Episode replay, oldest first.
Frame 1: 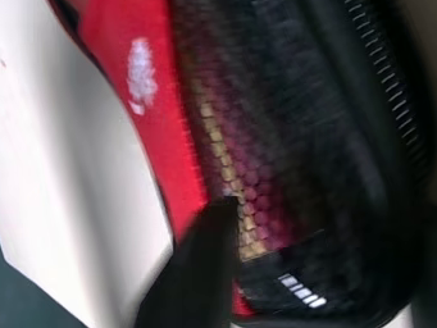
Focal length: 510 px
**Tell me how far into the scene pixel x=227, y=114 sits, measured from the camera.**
4.6 inches

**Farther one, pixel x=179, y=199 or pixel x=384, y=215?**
pixel x=179, y=199

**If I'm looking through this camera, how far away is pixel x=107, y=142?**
10.4 inches

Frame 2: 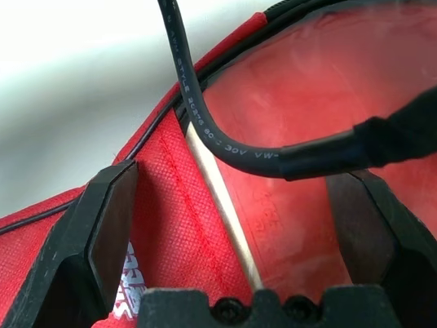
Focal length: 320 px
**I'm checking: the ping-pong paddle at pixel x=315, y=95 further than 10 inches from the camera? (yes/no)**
no

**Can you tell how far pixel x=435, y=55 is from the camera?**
5.0 inches

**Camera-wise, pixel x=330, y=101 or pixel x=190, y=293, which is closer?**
pixel x=190, y=293

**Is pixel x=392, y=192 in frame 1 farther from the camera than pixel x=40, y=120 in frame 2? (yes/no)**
no

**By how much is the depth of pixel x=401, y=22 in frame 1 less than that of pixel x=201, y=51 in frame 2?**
1.3 inches

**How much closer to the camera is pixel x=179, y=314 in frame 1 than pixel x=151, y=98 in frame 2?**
2.3 inches

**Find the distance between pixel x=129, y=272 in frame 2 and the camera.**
4.5 inches

